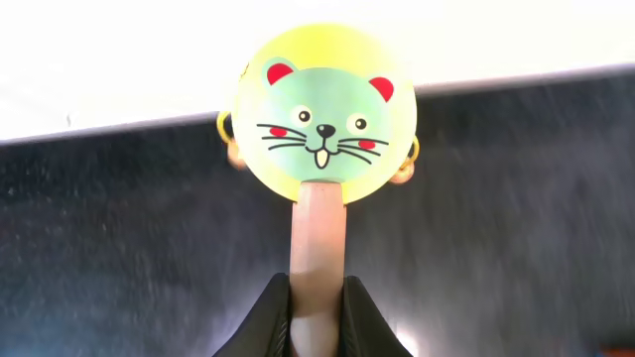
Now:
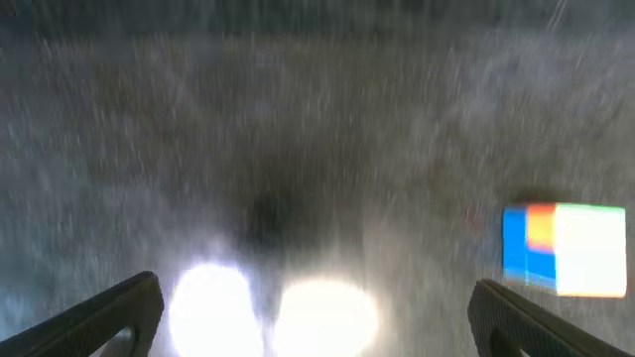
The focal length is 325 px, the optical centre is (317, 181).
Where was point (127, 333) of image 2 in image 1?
on the gripper
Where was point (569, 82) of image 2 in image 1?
out of view
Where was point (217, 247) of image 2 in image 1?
out of view
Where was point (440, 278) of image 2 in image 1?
out of view
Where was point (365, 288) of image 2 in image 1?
out of view
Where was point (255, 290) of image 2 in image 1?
out of view
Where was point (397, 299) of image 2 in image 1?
out of view
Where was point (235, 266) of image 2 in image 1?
out of view
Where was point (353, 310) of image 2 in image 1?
out of view
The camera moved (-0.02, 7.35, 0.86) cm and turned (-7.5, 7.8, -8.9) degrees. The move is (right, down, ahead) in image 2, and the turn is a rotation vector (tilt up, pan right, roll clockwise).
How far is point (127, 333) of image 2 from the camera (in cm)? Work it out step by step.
Same point in image 1: it moves with the camera, so can't triangulate
Depth by eye ≈ 8.4 cm
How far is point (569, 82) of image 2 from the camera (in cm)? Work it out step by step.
Same point in image 1: out of view, so can't triangulate
Depth by eye ≈ 24.9 cm
